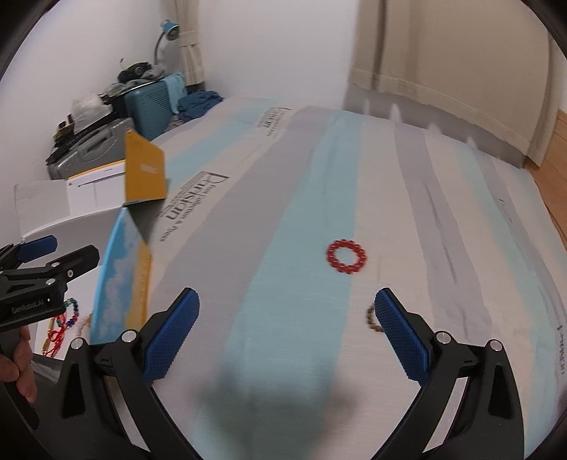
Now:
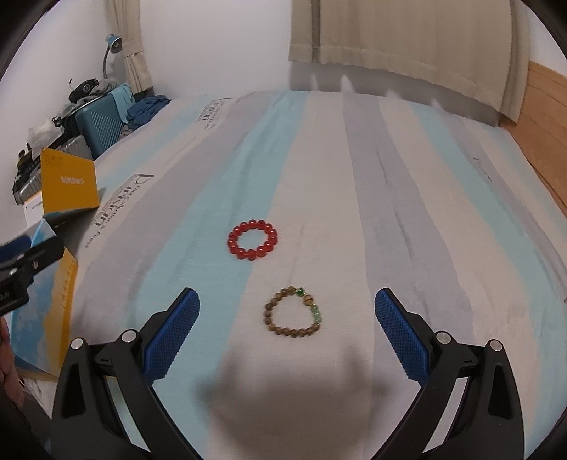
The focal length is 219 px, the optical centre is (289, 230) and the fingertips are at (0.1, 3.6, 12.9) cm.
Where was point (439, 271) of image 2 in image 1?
[472, 297]
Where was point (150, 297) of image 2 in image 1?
[258, 300]
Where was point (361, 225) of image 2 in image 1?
[422, 254]
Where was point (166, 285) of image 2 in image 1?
[274, 290]
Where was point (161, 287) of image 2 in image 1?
[269, 291]
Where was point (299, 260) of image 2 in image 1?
[384, 277]
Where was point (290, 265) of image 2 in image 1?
[379, 280]
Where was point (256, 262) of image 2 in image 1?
[353, 276]
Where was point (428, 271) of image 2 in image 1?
[465, 296]
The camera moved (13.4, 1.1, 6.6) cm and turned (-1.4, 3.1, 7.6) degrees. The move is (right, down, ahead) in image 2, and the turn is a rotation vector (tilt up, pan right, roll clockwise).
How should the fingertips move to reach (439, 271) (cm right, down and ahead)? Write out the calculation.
In image 1: (472, 297)
Lens distortion: too large to triangulate
Depth: about 24.9 cm
Right of the camera: about 20.9 cm
Down from the camera: about 5.7 cm
Offset = (right, down, depth) - fingertips = (20.9, 5.7, 24.9) - (0.1, 3.6, 12.9) = (20.8, 2.1, 12.0) cm
Between the fingers? no
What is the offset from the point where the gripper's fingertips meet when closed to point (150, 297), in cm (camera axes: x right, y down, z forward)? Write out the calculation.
In image 1: (258, 300)
Lens distortion: too large to triangulate
Depth: about 23.1 cm
Right of the camera: about -18.0 cm
Down from the camera: about 8.6 cm
Offset = (right, down, depth) - fingertips = (-18.0, 8.6, 23.1) - (0.1, 3.6, 12.9) = (-18.1, 5.0, 10.2) cm
Between the fingers? no
